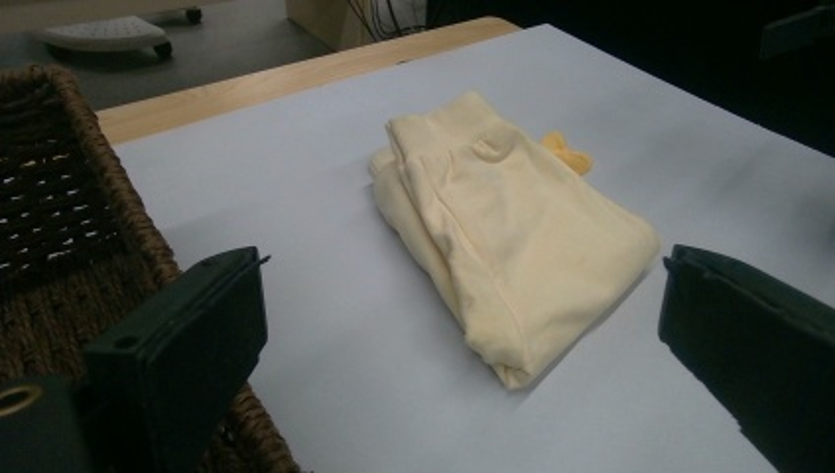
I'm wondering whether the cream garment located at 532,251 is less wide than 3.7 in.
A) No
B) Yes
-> A
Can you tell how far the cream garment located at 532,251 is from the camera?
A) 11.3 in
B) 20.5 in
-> A
